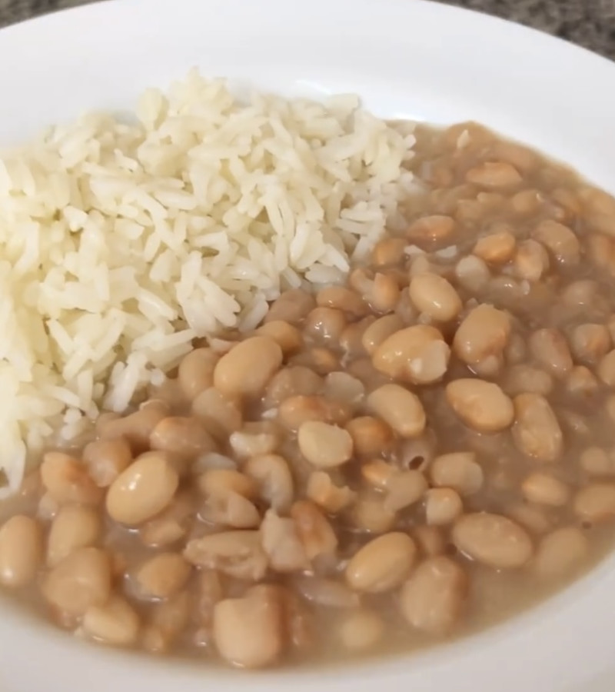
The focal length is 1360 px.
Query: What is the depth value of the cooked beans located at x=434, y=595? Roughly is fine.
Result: 8 in
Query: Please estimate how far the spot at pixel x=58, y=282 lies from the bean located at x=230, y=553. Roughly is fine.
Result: 3 in
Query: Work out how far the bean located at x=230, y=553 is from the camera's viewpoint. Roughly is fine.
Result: 8 in
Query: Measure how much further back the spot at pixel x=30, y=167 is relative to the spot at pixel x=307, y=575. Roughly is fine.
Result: 2 in
